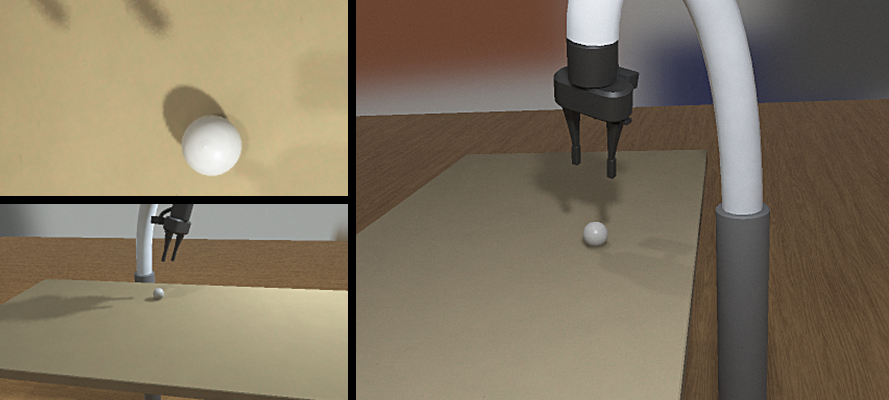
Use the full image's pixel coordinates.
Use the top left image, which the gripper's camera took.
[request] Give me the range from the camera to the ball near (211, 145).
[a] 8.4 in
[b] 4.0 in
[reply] [a] 8.4 in
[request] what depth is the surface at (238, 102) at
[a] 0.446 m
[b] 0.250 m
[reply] [b] 0.250 m
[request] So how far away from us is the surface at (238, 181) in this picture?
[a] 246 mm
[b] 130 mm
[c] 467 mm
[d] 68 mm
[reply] [a] 246 mm
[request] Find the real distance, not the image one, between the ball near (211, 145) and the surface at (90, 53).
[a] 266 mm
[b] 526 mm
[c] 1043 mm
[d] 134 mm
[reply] [d] 134 mm
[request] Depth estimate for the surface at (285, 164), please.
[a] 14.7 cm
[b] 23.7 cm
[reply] [b] 23.7 cm
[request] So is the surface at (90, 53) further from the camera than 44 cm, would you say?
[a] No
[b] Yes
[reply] [a] No
